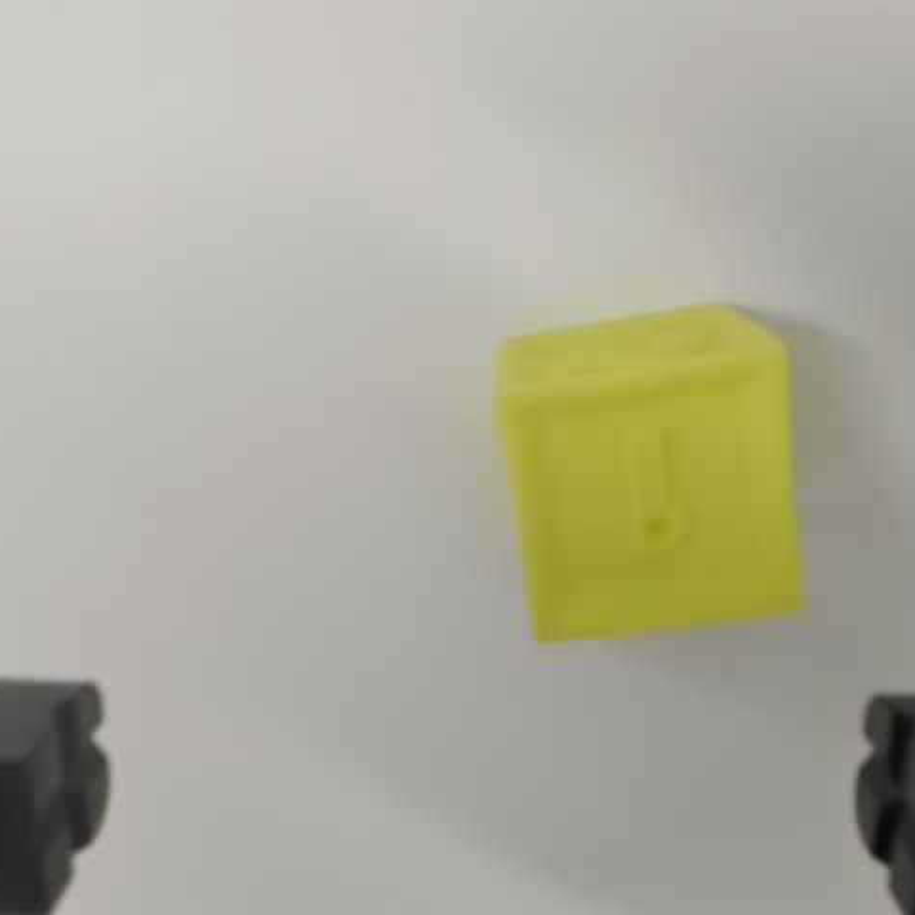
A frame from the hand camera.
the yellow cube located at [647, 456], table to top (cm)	5.2
